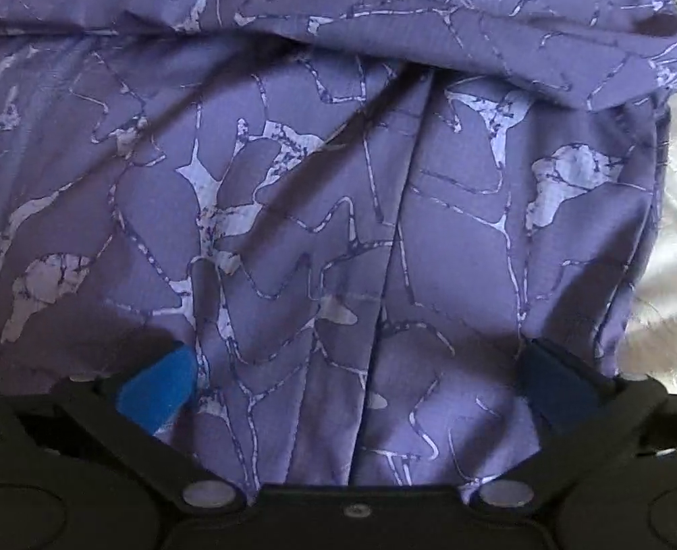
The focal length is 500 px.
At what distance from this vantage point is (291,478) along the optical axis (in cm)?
12.9

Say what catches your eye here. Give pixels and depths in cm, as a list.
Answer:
- jacket [287, 125]: 15.2 cm

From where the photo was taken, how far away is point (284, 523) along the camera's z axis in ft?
0.181

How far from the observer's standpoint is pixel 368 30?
0.143m

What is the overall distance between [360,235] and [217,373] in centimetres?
5.7

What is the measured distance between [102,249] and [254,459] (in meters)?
0.077

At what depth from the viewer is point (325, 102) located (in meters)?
0.153

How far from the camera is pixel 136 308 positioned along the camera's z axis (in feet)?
0.453

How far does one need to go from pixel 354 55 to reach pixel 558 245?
3.53 inches

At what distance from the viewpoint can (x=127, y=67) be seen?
162 mm

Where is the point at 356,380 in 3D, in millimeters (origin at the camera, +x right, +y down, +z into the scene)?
(5, 29, 133)

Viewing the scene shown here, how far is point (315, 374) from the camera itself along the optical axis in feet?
0.442

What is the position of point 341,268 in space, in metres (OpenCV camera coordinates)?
(0.001, -0.002, 0.142)

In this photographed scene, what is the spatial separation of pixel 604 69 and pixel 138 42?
6.55 inches

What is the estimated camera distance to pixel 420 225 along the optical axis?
0.143 metres
